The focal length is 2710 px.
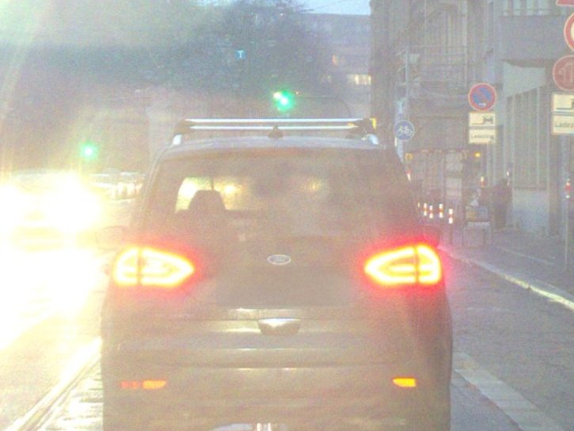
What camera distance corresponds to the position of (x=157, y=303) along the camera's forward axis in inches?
523

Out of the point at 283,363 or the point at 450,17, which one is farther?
the point at 450,17

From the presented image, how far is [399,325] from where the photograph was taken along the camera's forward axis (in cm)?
1322

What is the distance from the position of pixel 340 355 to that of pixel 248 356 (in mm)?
450

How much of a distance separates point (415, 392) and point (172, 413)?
1183 mm

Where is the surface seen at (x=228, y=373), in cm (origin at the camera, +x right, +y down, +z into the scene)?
(-28, 76, 1312)

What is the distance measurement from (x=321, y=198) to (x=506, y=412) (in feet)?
4.48

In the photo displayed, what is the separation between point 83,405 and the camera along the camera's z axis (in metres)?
13.1

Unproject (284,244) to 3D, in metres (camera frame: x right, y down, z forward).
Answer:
(-0.01, 0.14, 13.22)

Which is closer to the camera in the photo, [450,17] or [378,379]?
[378,379]

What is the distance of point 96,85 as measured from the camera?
13.1 m

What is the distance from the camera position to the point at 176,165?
13.2 meters

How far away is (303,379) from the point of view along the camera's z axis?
43.2 feet

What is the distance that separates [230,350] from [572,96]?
1183 inches

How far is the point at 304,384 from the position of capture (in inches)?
516

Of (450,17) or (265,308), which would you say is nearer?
(265,308)

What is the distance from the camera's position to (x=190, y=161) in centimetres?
1323

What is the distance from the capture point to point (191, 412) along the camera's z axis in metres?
13.1

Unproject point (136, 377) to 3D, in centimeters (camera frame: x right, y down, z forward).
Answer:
(-73, 78, 1314)

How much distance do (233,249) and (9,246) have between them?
108 cm

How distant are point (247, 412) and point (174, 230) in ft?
3.14
